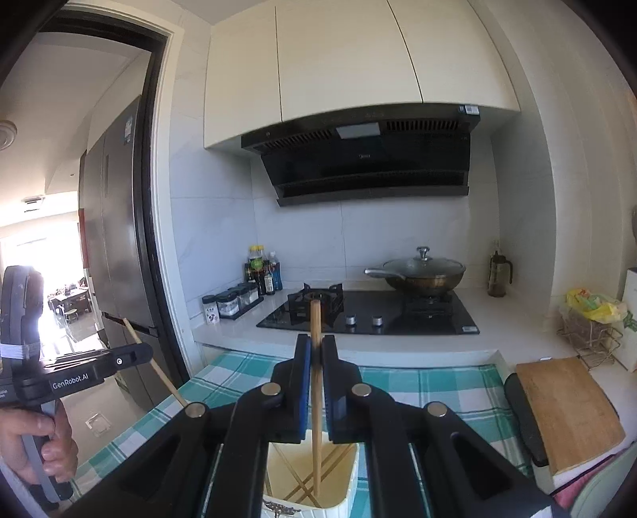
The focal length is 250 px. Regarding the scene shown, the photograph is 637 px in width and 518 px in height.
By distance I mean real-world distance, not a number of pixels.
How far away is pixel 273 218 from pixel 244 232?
170 millimetres

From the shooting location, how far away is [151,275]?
2.454 ft

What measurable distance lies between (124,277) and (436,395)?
1.249m

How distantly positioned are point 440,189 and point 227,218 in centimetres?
95.0

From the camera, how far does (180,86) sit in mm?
661

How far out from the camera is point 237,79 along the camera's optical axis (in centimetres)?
74.1

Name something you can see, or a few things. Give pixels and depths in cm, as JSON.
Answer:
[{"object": "range hood", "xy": [366, 159], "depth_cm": 88.3}]

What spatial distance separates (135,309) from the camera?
89.0 cm

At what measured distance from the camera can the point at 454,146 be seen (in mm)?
733

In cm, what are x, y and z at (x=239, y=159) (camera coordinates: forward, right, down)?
(111.6, -38.4, -59.9)

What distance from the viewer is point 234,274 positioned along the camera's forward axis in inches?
43.77

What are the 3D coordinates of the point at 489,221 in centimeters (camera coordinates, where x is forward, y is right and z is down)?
(90.6, 81.0, -25.3)

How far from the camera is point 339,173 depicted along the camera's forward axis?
94.9 centimetres

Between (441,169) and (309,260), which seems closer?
(441,169)

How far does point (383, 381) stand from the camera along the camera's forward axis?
0.561 meters

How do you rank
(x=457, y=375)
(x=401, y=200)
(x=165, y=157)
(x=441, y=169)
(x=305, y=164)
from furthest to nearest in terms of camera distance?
(x=401, y=200) → (x=305, y=164) → (x=441, y=169) → (x=165, y=157) → (x=457, y=375)

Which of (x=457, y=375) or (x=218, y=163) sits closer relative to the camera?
(x=457, y=375)

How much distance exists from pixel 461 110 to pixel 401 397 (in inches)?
34.20
